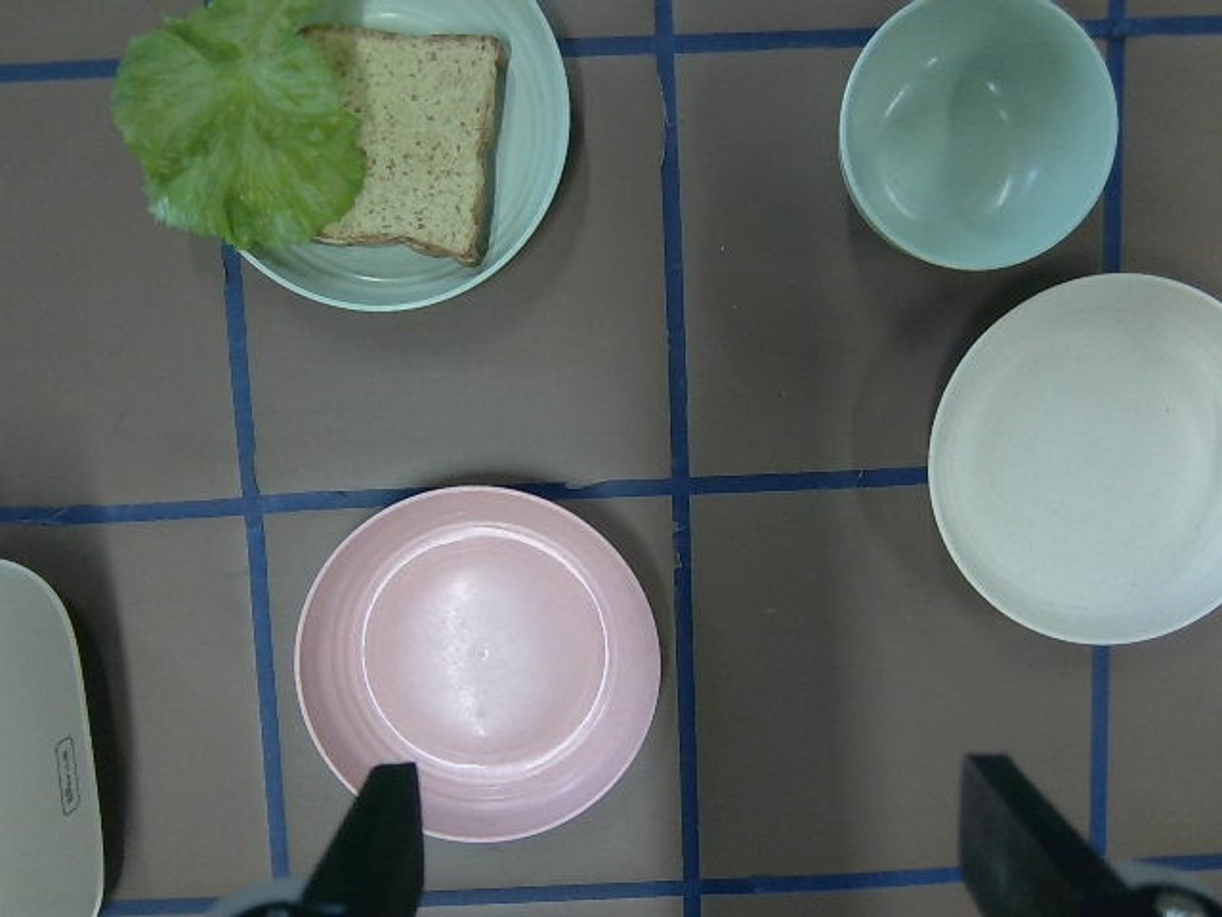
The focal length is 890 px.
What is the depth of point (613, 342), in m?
0.496
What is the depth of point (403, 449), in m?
0.503
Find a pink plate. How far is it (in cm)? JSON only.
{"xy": [478, 639], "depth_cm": 51.1}
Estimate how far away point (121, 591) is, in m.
0.509
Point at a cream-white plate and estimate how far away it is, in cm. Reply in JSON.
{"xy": [1075, 447], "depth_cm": 49.7}
